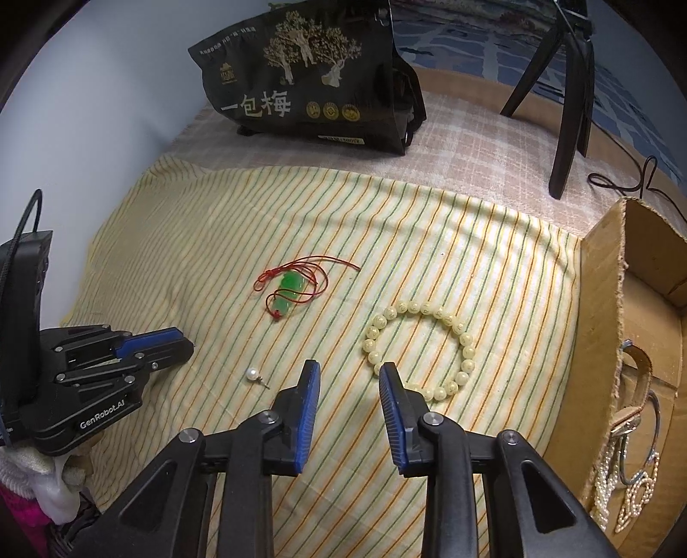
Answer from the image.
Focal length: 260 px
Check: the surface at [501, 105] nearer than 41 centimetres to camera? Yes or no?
Yes.
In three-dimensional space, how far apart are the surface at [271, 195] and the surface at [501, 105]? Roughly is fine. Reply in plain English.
They're about 29 centimetres apart.
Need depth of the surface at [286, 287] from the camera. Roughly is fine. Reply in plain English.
Its depth is about 18 centimetres.
